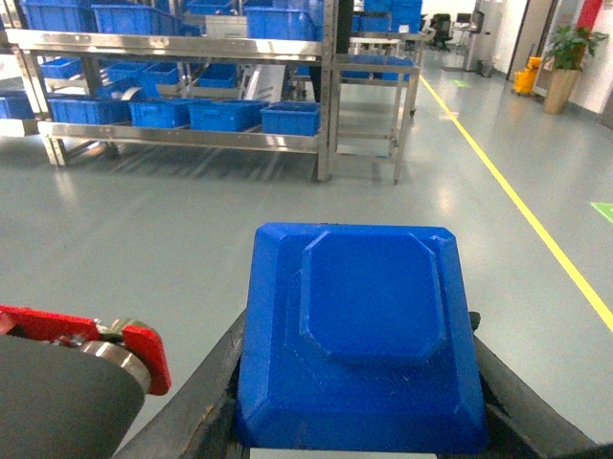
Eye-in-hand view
The z-distance from the camera to pixel (337, 398) is 6 cm.
Seen from the camera, pixel (264, 382) lies at a depth of 6 cm.
Of pixel (290, 43) and pixel (411, 262), the camera is closer to pixel (411, 262).
Seen from the camera, pixel (403, 270) lies at a depth of 7 cm.
The image puts pixel (318, 308) at a depth of 7 cm.
The 3D distance between pixel (318, 308) and pixel (403, 270) comes to 2 cm.
